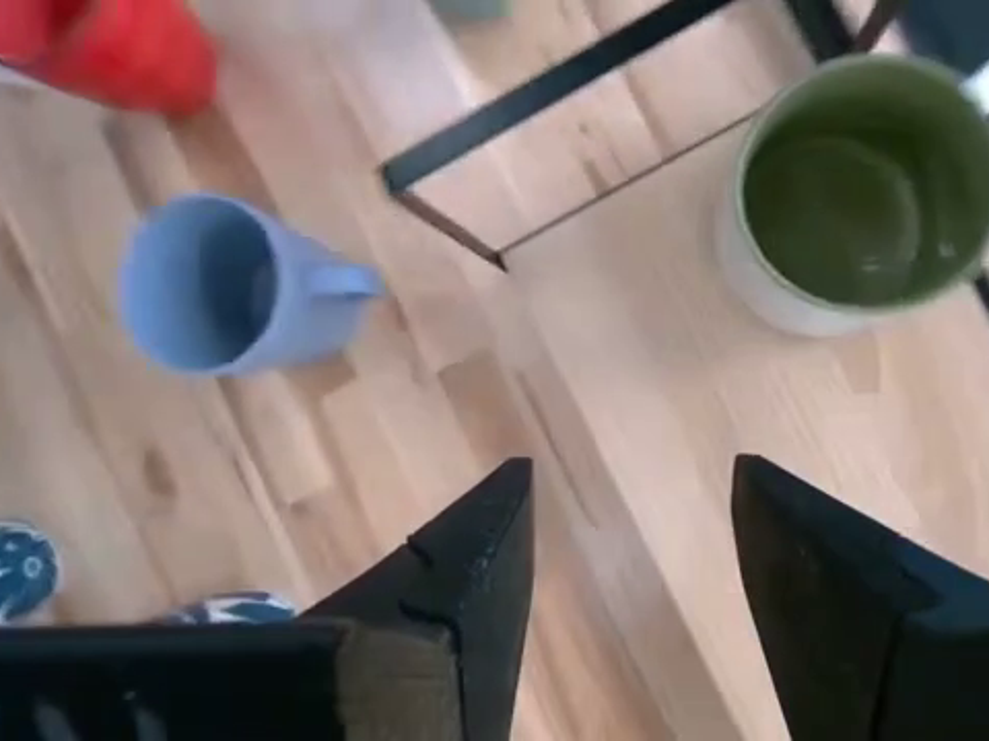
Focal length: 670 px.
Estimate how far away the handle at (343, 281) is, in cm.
31.6
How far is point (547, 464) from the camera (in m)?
0.391
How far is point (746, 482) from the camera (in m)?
0.097
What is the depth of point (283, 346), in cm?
32.9
